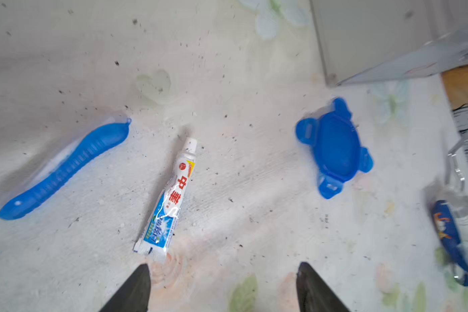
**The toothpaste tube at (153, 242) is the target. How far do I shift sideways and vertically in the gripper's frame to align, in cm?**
Go 6.3 cm left and 6.7 cm down.

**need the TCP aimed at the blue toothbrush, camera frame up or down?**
It's up.

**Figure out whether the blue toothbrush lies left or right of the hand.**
The answer is left.

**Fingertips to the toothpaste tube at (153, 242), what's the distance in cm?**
Roughly 12.1 cm.

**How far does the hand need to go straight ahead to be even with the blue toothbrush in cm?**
Close to 10.7 cm.

